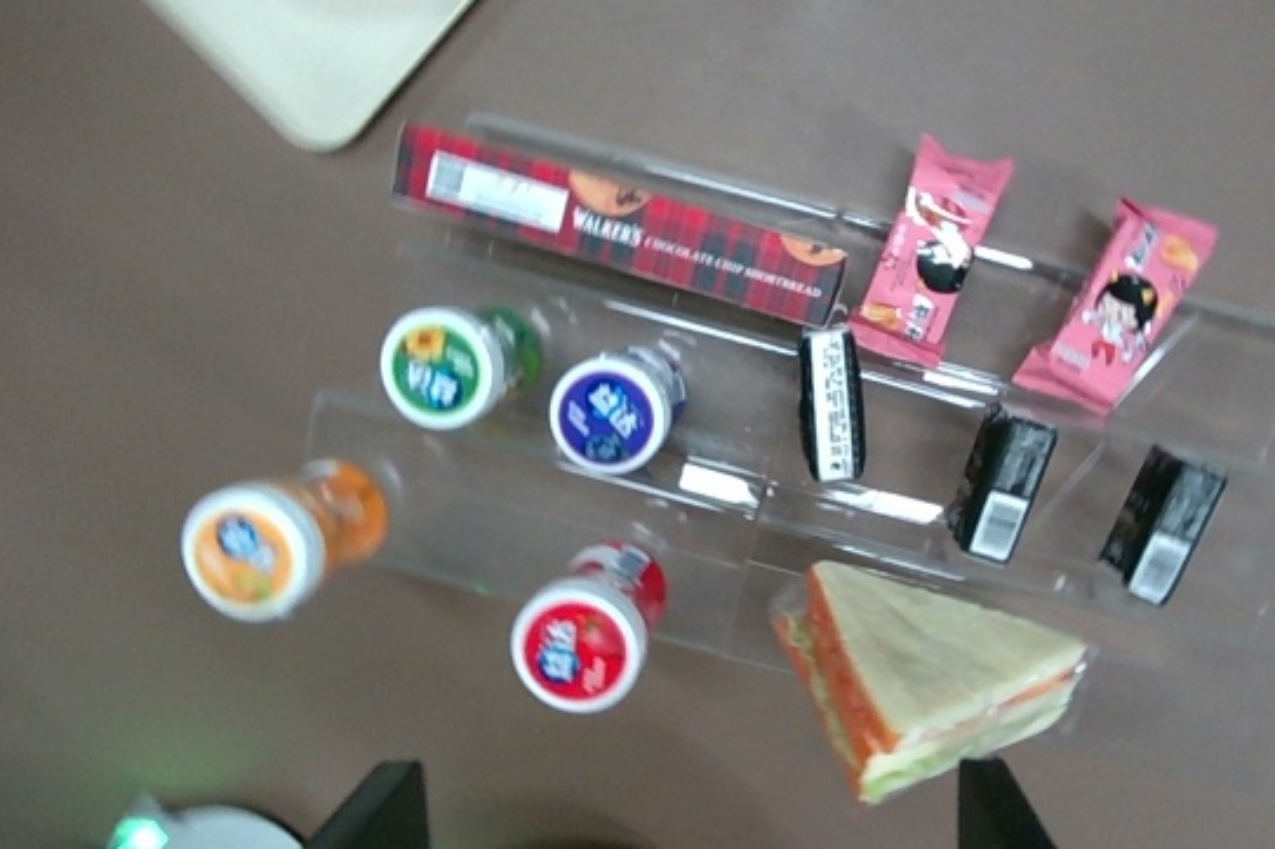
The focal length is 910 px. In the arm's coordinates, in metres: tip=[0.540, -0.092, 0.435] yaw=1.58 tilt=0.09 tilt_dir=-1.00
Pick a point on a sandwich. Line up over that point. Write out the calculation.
Sandwich: pixel (942, 678)
Where the gripper would land: (793, 433)
Gap right in the picture ≈ 0.068 m
Gap up in the picture ≈ -0.080 m
Picture right, in the arm's axes = (cos(yaw), sin(yaw)) = (cos(1.58), sin(1.58)) = (-0.009, 1.000)
Picture up, in the arm's axes = (-sin(yaw), cos(yaw)) = (-1.000, -0.009)
Move = gap right × picture right + gap up × picture up = 0.068 × (-0.009, 1.000) + (-0.080) × (-1.000, -0.009) = (0.079, 0.069) m
Goal = tip + move = (0.540, -0.092) + (0.079, 0.069) = (0.619, -0.023) m
Distance to move = √(0.079² + 0.069²) = 0.105 m
Already lined up (within 0.02 m)? 0.105 ≥ 0.02, so no
